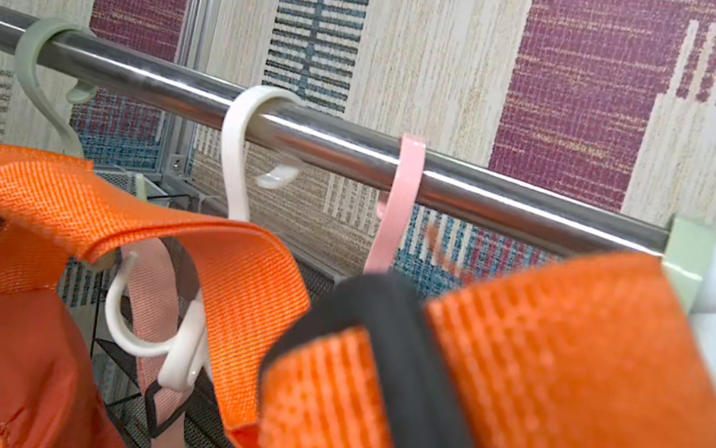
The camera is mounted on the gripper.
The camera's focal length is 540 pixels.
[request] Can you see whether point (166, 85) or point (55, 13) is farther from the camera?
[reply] point (55, 13)
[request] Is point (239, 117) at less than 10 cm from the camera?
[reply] no
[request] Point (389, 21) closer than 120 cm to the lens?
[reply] yes
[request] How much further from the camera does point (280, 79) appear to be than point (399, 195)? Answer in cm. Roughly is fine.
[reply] 51 cm
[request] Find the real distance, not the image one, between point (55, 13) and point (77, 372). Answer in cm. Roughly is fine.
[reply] 58 cm
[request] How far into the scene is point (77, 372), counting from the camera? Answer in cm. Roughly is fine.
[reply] 25 cm
